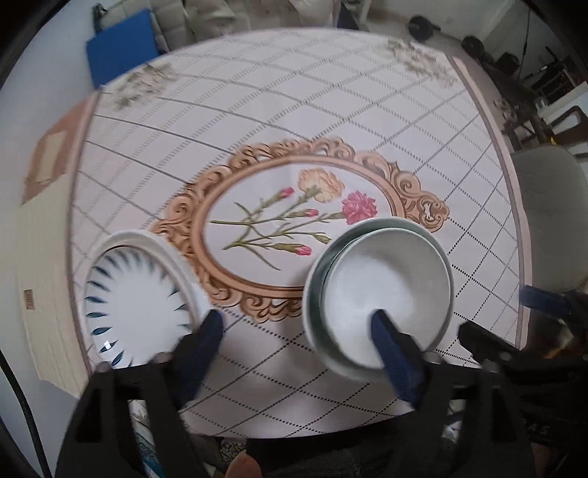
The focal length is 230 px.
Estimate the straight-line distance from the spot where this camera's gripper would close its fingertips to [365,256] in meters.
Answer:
0.094

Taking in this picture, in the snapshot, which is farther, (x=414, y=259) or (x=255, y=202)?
(x=255, y=202)

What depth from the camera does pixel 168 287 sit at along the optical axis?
21.4 cm

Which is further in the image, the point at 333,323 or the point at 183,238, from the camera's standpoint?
the point at 183,238

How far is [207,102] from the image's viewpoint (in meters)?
0.264

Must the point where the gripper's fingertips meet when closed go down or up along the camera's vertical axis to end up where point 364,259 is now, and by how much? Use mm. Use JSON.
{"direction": "up", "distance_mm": 26}

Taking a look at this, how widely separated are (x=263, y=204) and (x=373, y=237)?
0.444 feet

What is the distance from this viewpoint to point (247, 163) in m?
0.259

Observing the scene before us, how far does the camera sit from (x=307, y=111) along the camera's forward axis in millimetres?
265

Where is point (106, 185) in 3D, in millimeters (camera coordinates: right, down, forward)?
(-299, -101, 253)

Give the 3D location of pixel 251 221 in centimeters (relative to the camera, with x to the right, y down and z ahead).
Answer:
(-5.0, -3.2, 25.4)

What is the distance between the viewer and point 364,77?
10.74 inches

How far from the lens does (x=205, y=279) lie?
249mm

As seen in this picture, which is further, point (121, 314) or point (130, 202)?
point (130, 202)

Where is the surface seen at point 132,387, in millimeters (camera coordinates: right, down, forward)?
(-64, 54, 58)

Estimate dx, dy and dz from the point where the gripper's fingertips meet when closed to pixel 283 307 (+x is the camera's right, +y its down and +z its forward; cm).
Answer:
(-1.3, 3.0, 11.8)

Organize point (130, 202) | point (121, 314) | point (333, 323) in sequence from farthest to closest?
point (130, 202), point (121, 314), point (333, 323)

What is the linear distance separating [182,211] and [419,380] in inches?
11.14

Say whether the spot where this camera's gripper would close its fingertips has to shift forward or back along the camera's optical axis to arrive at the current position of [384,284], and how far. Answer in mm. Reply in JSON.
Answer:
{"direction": "forward", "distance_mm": 74}

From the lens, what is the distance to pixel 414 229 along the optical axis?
182 mm

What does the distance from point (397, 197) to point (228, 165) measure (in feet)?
0.703

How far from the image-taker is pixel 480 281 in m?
0.256

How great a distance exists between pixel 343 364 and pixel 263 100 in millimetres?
333

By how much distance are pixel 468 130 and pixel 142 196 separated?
540 mm

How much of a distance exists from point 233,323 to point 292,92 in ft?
1.049

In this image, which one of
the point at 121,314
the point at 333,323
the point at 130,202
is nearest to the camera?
the point at 333,323

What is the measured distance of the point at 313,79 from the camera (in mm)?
270
